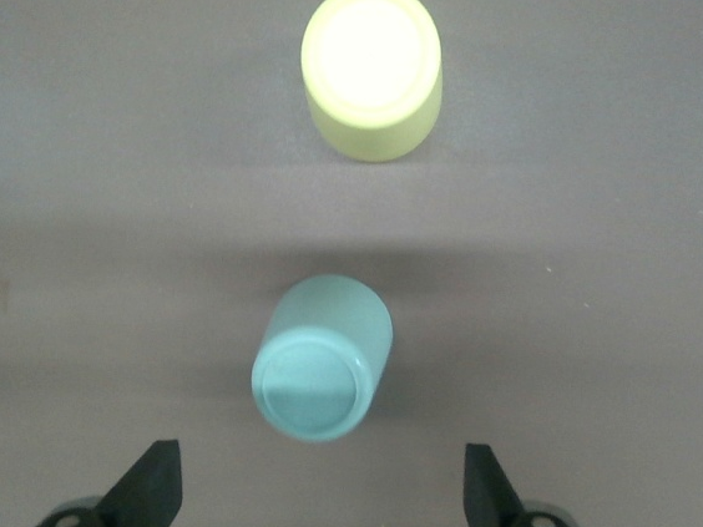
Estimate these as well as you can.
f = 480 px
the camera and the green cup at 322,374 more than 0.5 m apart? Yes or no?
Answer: no
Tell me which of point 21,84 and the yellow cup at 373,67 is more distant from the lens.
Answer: point 21,84
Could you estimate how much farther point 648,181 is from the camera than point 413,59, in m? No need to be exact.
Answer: 0.08 m
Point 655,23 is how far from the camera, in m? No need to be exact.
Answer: 0.26 m
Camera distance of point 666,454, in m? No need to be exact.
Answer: 0.30 m
